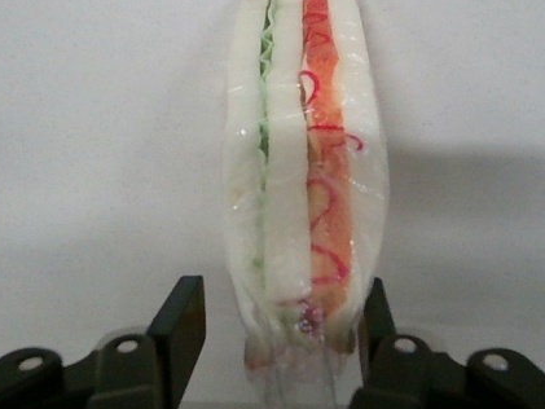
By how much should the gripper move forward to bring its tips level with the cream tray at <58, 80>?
Around 7.2 cm
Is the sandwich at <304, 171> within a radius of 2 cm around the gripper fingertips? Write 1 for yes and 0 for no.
0
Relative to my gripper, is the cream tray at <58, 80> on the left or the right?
Left
